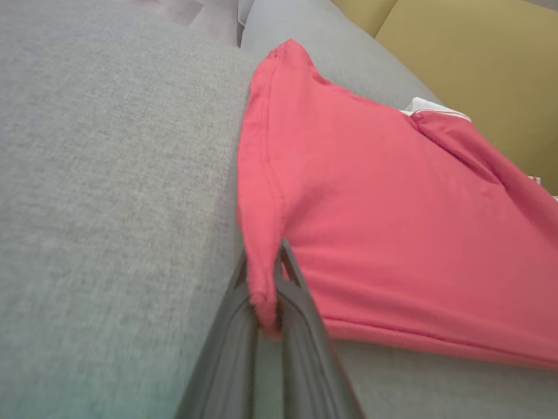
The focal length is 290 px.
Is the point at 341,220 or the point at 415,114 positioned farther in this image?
the point at 415,114

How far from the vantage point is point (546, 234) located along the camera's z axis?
0.258 metres

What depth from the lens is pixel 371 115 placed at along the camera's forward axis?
0.886ft

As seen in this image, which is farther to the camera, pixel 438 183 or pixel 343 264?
pixel 438 183

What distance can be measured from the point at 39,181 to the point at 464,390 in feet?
0.635

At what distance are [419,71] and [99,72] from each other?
116.5 cm

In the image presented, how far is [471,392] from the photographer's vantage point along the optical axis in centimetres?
12.2

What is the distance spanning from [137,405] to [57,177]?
8.6 centimetres

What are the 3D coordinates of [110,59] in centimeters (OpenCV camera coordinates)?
(-10.4, -9.3, 17.2)

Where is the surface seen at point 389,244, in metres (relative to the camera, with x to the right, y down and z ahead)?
(0.058, 0.018, 0.153)

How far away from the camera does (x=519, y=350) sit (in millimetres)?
140

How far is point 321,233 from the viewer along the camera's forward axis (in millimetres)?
138

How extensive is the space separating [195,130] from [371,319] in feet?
0.422

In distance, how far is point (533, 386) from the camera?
0.141 m

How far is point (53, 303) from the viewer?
7.9 centimetres

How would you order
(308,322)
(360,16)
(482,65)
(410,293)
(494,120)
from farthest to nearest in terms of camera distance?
1. (360,16)
2. (482,65)
3. (494,120)
4. (410,293)
5. (308,322)

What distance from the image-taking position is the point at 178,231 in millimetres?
111

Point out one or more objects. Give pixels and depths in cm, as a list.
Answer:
- mustard-yellow cushion (504, 75): 74.4 cm
